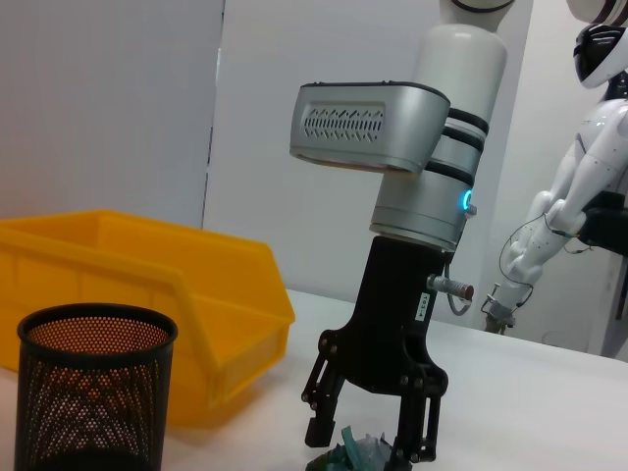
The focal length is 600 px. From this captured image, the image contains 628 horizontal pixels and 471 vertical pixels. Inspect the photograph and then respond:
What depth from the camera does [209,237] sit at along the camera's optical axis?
0.545 metres

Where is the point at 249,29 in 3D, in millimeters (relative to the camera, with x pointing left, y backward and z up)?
(78, -819, 284)

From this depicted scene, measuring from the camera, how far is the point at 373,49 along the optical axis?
784 millimetres

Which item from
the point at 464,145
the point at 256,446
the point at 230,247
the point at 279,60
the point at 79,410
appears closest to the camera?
the point at 79,410

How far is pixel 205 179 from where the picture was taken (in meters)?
0.867

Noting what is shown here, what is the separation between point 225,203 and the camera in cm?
86.6

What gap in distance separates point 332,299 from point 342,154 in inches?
19.94

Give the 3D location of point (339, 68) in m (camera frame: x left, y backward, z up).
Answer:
(-0.042, -0.798, 0.227)

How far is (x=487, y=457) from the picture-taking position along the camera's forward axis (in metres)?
0.461

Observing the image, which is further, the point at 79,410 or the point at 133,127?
the point at 133,127

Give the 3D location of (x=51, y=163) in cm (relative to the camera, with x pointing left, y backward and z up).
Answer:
(23.9, -56.3, 7.0)

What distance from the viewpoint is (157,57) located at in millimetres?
697

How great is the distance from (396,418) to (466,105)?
0.271 metres

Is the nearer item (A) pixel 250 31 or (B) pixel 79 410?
(B) pixel 79 410

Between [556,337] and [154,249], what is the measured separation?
2.069m

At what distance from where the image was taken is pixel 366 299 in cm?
36.7

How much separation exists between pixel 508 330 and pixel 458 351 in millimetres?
1785

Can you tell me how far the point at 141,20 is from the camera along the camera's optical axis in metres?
0.658

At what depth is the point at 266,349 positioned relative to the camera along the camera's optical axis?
0.488 m

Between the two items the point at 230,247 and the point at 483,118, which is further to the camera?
the point at 230,247

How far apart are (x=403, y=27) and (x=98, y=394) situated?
629mm

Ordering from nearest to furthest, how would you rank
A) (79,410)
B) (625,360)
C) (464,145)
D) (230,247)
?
1. (79,410)
2. (464,145)
3. (230,247)
4. (625,360)

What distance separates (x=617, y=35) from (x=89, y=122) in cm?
170.5
